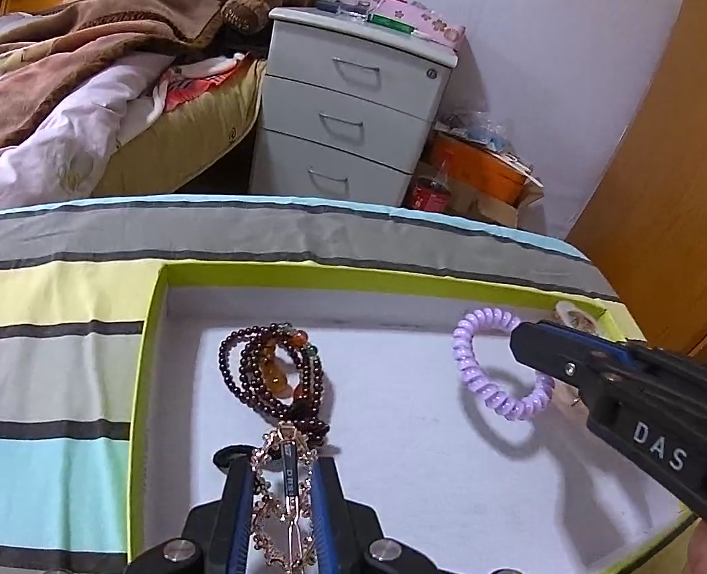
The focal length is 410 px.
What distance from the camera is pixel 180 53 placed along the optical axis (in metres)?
0.718

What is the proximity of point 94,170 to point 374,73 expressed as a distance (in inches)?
23.74

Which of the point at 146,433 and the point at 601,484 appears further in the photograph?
the point at 601,484

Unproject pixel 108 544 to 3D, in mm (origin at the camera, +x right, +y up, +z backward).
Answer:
(-79, -83, -97)

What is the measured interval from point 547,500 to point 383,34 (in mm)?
875

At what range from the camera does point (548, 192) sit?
131.1cm

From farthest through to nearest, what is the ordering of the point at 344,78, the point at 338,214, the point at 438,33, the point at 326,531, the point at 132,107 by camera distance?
the point at 438,33 > the point at 344,78 > the point at 132,107 > the point at 338,214 > the point at 326,531

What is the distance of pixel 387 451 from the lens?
0.157 m

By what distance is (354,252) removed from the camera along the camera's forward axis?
25.1 centimetres

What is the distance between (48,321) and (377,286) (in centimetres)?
15.6

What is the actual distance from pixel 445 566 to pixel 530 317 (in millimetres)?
155

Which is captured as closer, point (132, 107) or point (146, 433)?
point (146, 433)

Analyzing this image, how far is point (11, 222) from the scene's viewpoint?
0.631ft

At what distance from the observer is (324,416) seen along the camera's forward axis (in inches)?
6.29

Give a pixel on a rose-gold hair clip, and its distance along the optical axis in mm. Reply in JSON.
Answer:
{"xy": [289, 506], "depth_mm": 112}

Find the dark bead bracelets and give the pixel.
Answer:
(278,365)

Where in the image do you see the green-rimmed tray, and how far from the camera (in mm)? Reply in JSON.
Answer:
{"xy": [146, 373], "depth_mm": 122}

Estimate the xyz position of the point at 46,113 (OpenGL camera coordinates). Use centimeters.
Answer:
(-39.6, 26.7, -41.5)

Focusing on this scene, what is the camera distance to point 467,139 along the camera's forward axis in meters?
1.137

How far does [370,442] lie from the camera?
158mm
